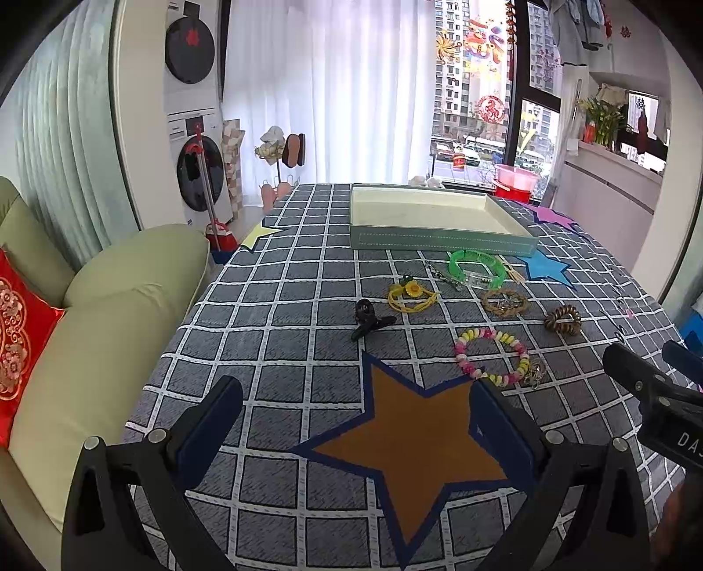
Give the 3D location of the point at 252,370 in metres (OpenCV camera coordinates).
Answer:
(-0.082, 0.057, 0.204)

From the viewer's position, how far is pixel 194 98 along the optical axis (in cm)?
106.1

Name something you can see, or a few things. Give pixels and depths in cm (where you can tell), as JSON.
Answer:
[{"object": "yellow flower tie", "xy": [411, 295]}, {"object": "black clip", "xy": [368, 317], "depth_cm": 23.7}, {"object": "grey checked cloth", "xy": [281, 352], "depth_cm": 22.0}]

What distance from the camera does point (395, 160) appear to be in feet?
5.895

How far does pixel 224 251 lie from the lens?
1.316 m

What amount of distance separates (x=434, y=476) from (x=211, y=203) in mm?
1432

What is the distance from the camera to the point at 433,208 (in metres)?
0.484

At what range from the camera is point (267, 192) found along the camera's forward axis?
1776 mm

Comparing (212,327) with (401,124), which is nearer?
(212,327)

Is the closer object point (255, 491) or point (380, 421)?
point (255, 491)

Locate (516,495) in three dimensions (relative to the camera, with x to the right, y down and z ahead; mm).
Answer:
(106, 127, 118)

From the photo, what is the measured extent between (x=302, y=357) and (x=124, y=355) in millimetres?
335

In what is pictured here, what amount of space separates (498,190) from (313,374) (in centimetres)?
215.9

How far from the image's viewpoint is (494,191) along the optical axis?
183.9 cm

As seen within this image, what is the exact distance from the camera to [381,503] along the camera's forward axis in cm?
12.7

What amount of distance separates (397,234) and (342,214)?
0.153 metres

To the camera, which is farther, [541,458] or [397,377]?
[397,377]

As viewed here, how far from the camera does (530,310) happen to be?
26.0 cm
